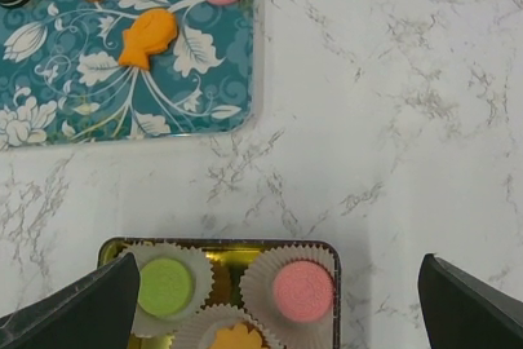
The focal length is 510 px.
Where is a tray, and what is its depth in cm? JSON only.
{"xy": [35, 76], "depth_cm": 46.5}
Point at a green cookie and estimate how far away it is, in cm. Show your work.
Pixel: (164, 292)
Opposite edges: (165, 257), (165, 317)
Size in pixels = 317 - 257 = 60 px
True size: about 4.5 cm
Distance from the camera = focal length * true size / size in pixels = 510 * 4.5 / 60 = 38.2 cm
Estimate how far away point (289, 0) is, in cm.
44.8
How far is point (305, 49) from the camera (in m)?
0.434
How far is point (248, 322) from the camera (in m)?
0.364
